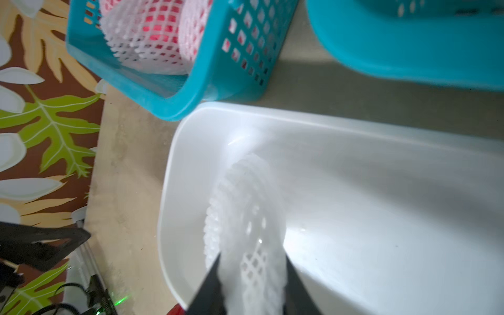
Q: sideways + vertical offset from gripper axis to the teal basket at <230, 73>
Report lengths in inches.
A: 1 to the left / 3 up
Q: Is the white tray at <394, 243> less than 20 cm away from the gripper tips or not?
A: yes
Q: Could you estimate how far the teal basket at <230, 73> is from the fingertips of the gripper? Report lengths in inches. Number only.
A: 4
